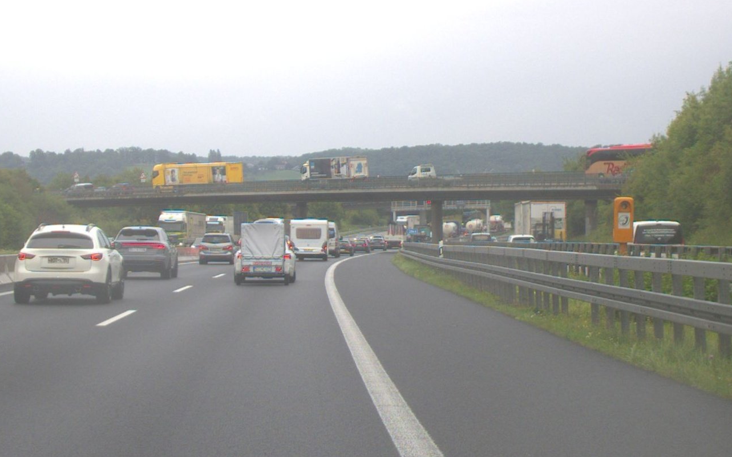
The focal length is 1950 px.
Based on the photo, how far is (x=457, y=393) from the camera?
18441 millimetres

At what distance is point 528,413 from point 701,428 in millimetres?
1600

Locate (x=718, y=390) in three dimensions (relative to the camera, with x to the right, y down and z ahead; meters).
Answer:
(3.45, 1.58, 19.29)

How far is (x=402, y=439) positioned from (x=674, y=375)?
781 centimetres

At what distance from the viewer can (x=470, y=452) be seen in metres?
13.7

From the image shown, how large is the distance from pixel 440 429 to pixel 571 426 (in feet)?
3.54

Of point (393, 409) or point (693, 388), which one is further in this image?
point (693, 388)

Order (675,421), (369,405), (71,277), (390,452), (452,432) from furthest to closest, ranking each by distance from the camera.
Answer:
(71,277) > (369,405) > (675,421) > (452,432) > (390,452)

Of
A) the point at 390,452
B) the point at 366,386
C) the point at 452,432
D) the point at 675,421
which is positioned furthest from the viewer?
the point at 366,386

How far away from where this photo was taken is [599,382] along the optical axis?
19948mm

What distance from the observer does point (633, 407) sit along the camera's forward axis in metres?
17.1

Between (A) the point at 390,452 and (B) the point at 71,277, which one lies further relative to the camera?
(B) the point at 71,277

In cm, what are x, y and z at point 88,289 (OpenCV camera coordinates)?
(-555, 121, 3895)

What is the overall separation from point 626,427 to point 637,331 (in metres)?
12.9

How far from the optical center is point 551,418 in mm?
15881

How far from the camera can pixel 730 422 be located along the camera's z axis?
52.6 feet

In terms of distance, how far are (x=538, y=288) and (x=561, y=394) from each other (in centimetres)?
2401

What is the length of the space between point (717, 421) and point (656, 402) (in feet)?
6.45

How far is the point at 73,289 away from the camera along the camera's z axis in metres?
39.1

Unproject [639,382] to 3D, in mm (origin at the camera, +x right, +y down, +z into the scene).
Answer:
(2773, 1559, 19957)

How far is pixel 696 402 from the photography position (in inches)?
702

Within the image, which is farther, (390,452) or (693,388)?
(693,388)

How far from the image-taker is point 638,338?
27872 mm
